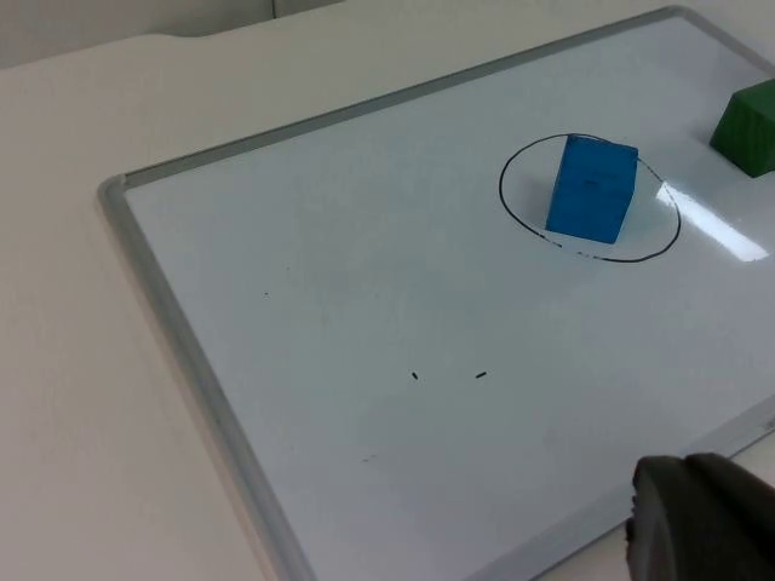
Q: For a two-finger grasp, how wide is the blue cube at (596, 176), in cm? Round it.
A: Somewhere near 5 cm.
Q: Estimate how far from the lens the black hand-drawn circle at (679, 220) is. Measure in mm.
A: Somewhere near 550 mm.
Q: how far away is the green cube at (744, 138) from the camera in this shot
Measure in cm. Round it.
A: It's roughly 57 cm from the lens.
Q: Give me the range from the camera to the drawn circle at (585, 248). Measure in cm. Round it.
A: It's 53 cm away.
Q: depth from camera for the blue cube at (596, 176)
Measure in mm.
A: I'd estimate 498 mm.
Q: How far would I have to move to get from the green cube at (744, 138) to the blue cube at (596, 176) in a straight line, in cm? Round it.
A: Around 16 cm, point to point.
